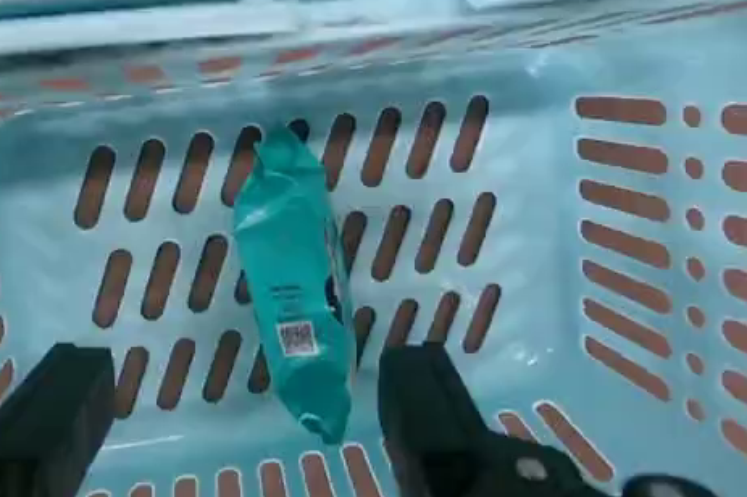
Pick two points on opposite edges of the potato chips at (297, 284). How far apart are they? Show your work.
Physical span ≈ 12.9 cm
Endpoints: (264, 141), (334, 444)
Span in pixels = √((334 - 264)² + (444 - 141)²) = 311 px
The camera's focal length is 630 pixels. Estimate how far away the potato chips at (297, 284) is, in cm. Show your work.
Distance from the camera = focal length × physical span / span in pixels = 630 × 12.9 / 311 = 26.1 cm
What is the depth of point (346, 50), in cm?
15.8
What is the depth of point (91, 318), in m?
0.28
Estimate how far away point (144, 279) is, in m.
0.28
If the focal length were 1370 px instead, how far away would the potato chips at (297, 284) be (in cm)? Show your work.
Distance from the camera = focal length × physical span / span in pixels = 1370 × 12.9 / 311 = 56.8 cm
